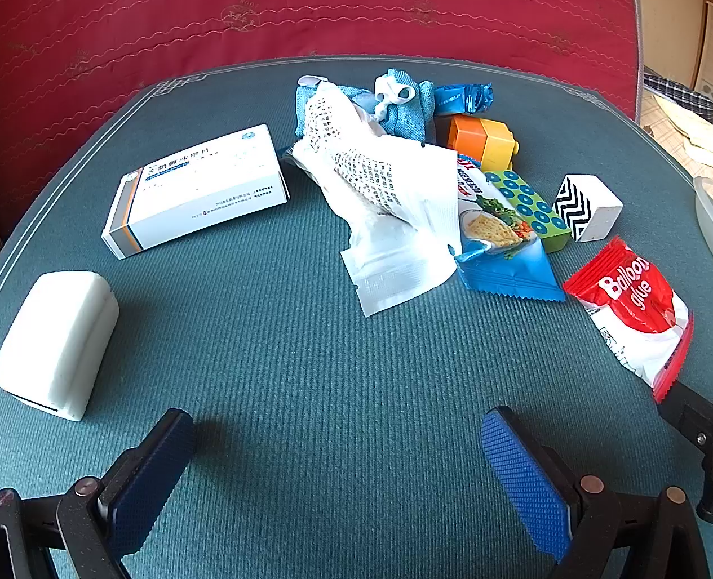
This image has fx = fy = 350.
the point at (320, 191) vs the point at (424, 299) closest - the point at (424, 299)
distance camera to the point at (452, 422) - 113 mm
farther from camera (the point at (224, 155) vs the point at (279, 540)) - the point at (224, 155)
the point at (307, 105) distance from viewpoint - 172 mm
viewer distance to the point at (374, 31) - 485 mm
